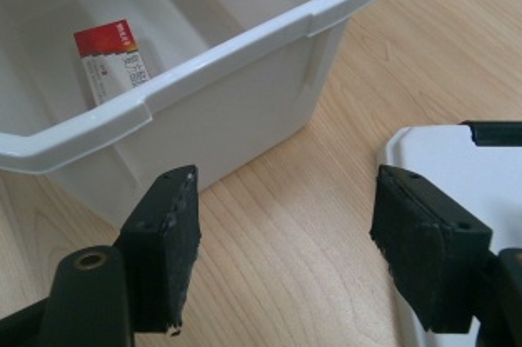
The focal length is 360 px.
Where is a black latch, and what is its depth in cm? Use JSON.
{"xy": [519, 132], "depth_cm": 24.2}
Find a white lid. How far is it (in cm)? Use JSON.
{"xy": [504, 172], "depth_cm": 22.8}
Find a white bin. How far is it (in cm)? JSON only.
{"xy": [179, 89], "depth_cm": 13.0}
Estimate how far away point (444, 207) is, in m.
0.078
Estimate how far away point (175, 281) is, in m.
0.078
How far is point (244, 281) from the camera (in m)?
0.221
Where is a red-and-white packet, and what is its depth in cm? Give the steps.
Position in the image: (110, 60)
Opposite edges: (86, 69), (138, 52)
Apparent span = √((138 - 86)² + (69 - 52)²) = 55 px
Actual span ≈ 3.8 cm
Distance from the camera = focal length · actual span / apparent span = 360 · 3.8 / 55 = 24.9 cm
